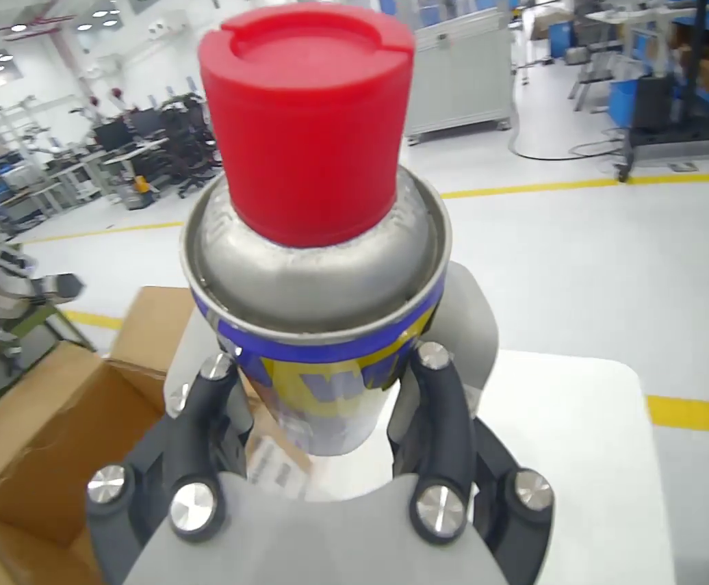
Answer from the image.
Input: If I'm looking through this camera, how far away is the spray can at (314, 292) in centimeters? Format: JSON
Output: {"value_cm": 6.7}
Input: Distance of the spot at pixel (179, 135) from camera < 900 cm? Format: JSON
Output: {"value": true}
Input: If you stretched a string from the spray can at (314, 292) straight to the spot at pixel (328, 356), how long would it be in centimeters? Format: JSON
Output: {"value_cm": 1.6}
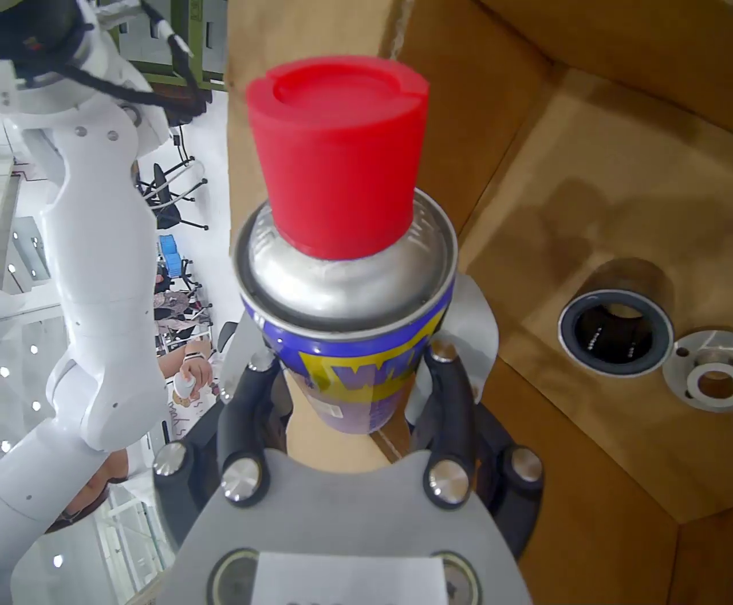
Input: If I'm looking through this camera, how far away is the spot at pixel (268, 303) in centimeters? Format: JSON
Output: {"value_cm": 7.3}
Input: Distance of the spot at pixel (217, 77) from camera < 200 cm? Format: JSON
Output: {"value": true}
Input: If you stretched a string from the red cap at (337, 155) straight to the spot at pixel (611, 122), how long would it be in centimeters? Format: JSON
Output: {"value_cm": 20.9}
